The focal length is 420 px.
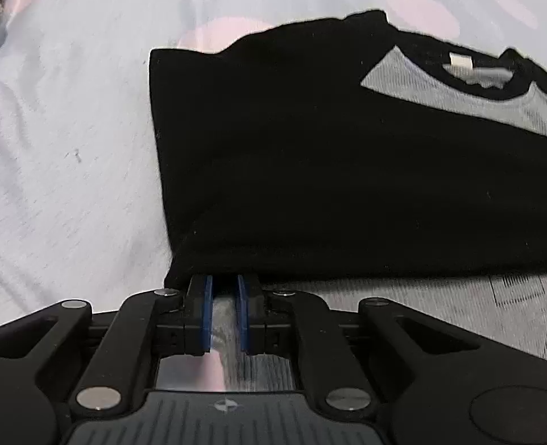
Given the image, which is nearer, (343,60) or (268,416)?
(268,416)

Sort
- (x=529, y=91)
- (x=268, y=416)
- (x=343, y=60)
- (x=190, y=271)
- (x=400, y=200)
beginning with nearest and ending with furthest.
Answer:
(x=268, y=416) < (x=190, y=271) < (x=400, y=200) < (x=343, y=60) < (x=529, y=91)

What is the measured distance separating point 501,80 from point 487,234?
0.144 m

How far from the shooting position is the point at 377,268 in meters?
0.161

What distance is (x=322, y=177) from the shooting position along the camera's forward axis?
0.561ft

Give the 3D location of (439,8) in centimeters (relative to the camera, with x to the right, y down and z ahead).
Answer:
(14.8, -17.6, 31.0)

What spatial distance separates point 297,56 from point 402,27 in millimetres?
119

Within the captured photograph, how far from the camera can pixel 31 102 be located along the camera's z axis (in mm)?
179

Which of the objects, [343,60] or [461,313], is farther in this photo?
[343,60]

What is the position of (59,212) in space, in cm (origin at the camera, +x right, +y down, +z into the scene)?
(-8.8, -0.3, 15.9)

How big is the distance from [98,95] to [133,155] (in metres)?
0.042

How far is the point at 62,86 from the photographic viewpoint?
0.617 feet

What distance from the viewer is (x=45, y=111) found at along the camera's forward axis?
0.179 metres

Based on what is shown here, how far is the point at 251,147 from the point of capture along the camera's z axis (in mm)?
172

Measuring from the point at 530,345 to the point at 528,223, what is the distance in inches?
2.43

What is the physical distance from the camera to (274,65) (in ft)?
0.680

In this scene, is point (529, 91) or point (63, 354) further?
point (529, 91)

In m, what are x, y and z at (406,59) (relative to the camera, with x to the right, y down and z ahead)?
(0.083, -0.096, 0.235)

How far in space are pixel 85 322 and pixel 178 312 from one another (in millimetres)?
24

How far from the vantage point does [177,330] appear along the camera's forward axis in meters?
0.094

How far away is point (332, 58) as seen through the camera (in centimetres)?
22.0

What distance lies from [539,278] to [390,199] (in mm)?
109

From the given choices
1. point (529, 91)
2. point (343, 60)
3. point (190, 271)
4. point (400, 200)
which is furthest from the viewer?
point (529, 91)
